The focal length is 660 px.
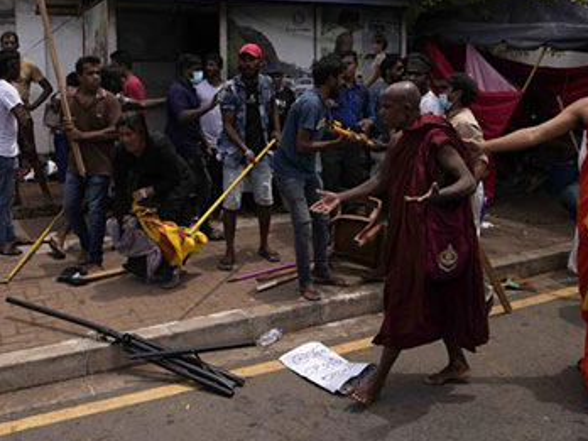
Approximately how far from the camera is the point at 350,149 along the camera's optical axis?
7175 mm

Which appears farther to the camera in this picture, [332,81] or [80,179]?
[80,179]

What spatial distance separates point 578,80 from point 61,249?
6.65 metres

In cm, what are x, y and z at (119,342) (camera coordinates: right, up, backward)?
(-111, -76, -429)

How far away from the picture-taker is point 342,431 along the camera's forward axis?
350 centimetres

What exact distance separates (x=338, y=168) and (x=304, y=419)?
3.94 meters

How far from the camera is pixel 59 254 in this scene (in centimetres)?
623

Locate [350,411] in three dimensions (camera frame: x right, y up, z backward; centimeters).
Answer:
(31, -103, -372)

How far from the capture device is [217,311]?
4.95 meters

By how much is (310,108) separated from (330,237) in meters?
1.58

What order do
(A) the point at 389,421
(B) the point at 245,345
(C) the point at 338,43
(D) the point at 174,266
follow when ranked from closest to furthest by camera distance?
(A) the point at 389,421, (B) the point at 245,345, (D) the point at 174,266, (C) the point at 338,43

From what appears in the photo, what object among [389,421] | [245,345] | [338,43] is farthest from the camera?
[338,43]

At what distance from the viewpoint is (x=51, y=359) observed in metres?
4.11

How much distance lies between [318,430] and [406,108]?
1.76 m

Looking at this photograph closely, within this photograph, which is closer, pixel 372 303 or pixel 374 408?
pixel 374 408

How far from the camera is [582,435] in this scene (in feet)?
11.4

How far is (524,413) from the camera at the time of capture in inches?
146

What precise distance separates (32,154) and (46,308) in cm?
368

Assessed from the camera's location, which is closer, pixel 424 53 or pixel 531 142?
pixel 531 142

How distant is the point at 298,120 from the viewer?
5.04 metres

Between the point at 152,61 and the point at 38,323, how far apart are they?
6.72 meters

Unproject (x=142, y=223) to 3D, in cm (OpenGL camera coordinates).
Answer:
(-123, -2, -541)

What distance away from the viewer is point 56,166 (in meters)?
9.29
